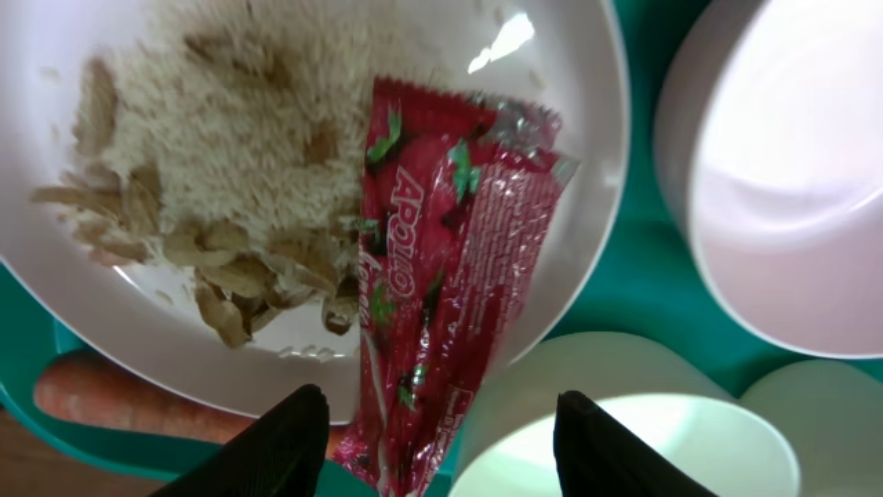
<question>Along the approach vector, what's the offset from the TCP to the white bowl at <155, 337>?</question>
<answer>57 mm.</answer>
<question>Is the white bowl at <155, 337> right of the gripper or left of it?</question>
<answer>Left.</answer>
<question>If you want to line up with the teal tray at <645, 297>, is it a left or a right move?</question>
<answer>Right.</answer>
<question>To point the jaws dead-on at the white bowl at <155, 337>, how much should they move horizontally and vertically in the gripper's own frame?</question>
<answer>Left by 102 mm, down by 25 mm.</answer>
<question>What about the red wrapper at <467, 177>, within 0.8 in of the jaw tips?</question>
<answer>No.</answer>
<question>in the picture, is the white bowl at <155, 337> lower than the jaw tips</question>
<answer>No.</answer>
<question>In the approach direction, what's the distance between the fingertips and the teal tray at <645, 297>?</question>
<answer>73 mm.</answer>
